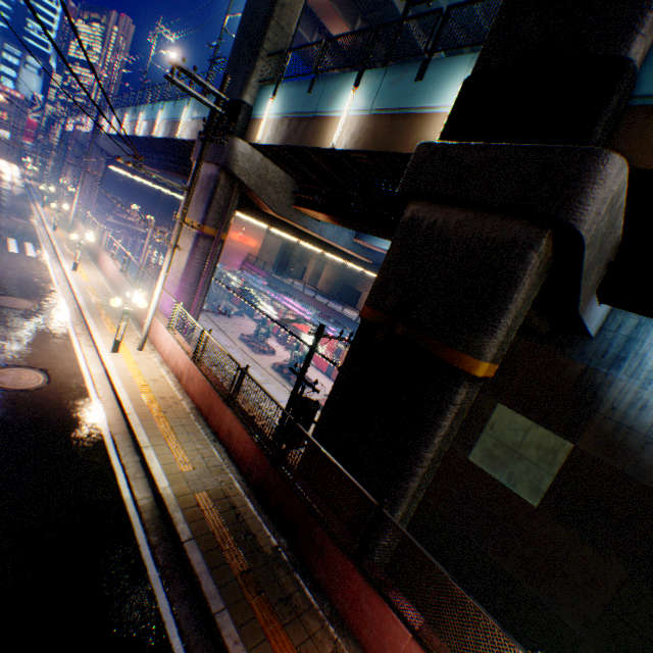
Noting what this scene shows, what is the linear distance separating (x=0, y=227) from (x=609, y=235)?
30.8m

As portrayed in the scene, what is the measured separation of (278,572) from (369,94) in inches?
509

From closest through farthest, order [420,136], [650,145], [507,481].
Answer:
1. [650,145]
2. [420,136]
3. [507,481]

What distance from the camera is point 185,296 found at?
16531 mm

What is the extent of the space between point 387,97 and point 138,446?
39.0 feet

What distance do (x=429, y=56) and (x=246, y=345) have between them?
31303 mm

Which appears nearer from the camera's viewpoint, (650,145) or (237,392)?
(650,145)

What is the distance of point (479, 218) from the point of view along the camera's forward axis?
6789 millimetres

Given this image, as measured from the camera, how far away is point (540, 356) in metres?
13.8

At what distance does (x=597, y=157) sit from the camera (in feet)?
18.3

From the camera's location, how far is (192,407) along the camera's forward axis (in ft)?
33.3

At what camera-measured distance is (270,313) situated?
1802 inches

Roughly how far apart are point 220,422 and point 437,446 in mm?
5795

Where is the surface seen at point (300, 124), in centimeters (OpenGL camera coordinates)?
(-100, 777, -1259)

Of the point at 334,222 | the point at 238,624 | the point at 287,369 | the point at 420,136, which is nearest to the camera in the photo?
the point at 238,624

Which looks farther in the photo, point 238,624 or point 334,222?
point 334,222

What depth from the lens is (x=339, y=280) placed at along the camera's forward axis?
65938mm

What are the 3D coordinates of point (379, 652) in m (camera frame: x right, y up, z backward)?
(0.85, -5.30, -5.30)

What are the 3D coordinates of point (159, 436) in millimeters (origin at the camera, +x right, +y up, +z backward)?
(-4307, -2832, -8430)

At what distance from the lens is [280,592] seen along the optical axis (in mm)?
5883

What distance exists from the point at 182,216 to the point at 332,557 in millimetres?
10992

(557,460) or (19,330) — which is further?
(557,460)

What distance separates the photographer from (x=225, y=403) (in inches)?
364
